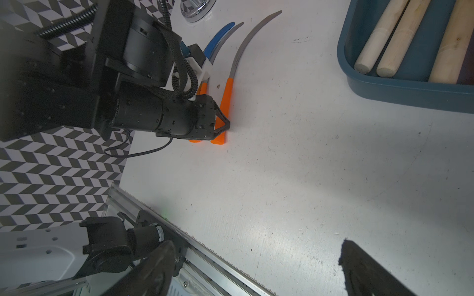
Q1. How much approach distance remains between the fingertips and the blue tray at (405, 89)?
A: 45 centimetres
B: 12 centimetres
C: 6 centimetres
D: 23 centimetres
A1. B

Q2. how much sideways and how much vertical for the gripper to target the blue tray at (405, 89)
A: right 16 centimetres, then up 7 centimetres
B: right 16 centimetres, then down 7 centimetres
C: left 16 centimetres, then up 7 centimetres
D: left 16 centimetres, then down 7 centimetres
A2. A

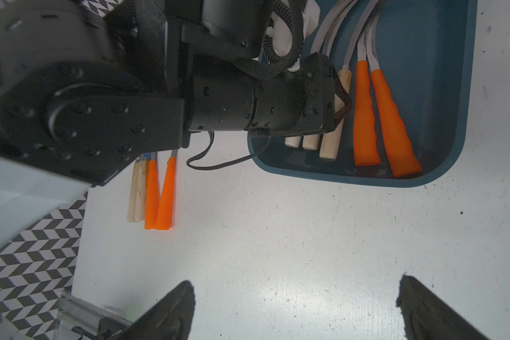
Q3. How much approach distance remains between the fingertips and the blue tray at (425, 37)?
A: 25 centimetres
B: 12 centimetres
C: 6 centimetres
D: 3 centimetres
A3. A

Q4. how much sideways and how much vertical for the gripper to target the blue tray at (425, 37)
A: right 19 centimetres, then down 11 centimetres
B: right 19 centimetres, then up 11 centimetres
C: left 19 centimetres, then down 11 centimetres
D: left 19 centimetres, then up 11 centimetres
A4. B

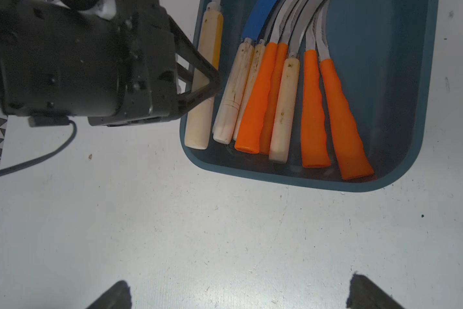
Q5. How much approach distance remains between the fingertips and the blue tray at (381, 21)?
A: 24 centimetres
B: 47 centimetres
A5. A

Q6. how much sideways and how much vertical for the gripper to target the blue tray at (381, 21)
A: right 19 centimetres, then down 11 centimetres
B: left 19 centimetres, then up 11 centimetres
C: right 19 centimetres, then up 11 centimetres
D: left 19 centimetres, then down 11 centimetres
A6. C

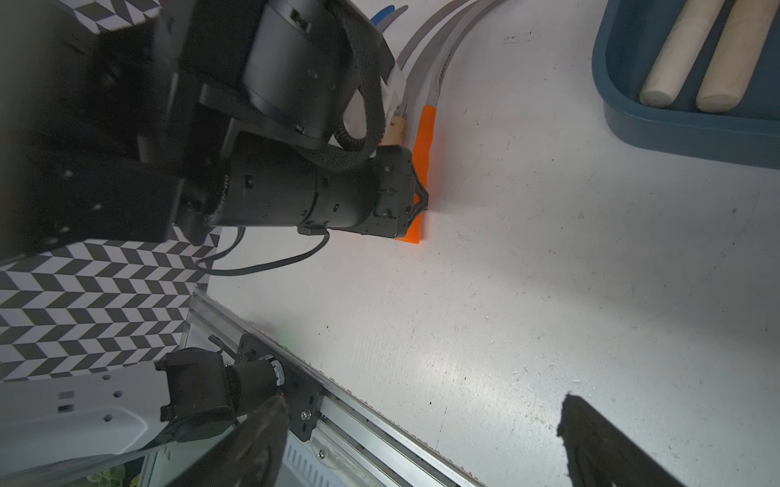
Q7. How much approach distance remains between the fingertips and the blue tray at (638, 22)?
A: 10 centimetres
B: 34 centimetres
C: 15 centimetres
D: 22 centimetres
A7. D

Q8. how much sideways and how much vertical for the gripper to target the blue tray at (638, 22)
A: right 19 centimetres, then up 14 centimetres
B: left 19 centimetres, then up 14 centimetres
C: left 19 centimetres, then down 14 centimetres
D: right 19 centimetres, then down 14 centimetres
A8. A

